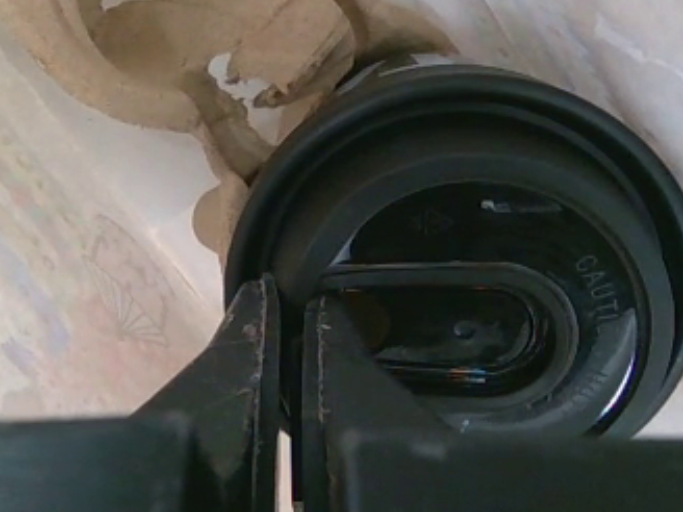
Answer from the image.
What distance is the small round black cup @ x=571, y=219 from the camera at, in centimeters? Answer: Around 13.7 centimeters.
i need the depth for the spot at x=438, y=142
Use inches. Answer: Around 5.3 inches.
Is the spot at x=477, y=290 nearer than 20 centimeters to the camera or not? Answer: Yes.
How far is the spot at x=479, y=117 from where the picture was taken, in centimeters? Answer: Around 13.9 centimeters.
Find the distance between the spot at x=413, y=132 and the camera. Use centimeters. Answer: Around 13.7 centimeters.
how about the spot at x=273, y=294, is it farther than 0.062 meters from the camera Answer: Yes.
